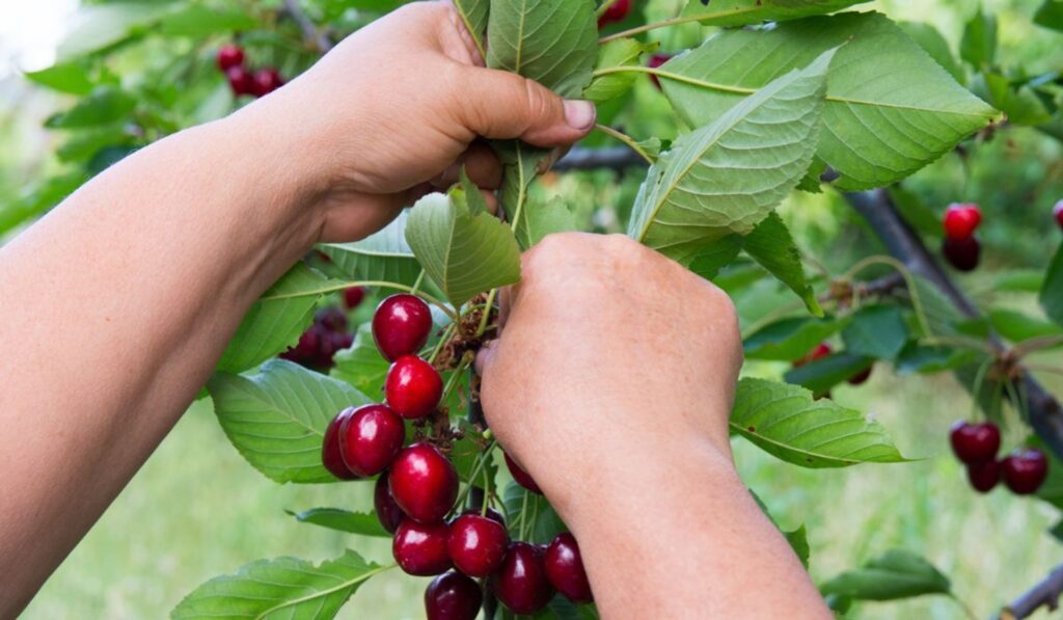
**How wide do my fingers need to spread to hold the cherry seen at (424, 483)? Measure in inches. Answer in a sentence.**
The physical width of the cherry seen at (424, 483) comes out to 0.9 inches.

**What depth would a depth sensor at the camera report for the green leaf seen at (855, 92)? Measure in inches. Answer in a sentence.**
The picture puts the green leaf seen at (855, 92) at a depth of 20.8 inches.

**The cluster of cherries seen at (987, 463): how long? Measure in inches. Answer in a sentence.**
A ruler laid along the cluster of cherries seen at (987, 463) would read about 2.1 inches.

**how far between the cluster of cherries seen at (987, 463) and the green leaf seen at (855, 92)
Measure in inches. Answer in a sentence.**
The cluster of cherries seen at (987, 463) and the green leaf seen at (855, 92) are 16.6 inches apart.

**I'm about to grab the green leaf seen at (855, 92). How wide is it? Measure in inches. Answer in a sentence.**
The breadth of the green leaf seen at (855, 92) is about 2.0 inches.

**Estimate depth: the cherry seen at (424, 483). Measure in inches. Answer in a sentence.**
The depth of the cherry seen at (424, 483) is 19.8 inches.

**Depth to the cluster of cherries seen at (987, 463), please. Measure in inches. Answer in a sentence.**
The cluster of cherries seen at (987, 463) lies at roughly 35.4 inches from the camera.

